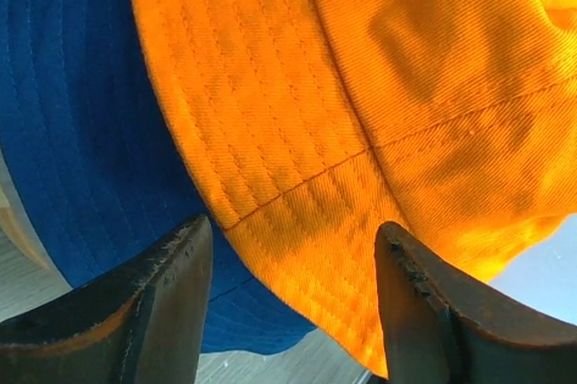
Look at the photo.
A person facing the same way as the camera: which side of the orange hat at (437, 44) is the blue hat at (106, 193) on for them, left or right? left
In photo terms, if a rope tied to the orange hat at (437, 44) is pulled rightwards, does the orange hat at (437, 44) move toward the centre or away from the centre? away from the centre
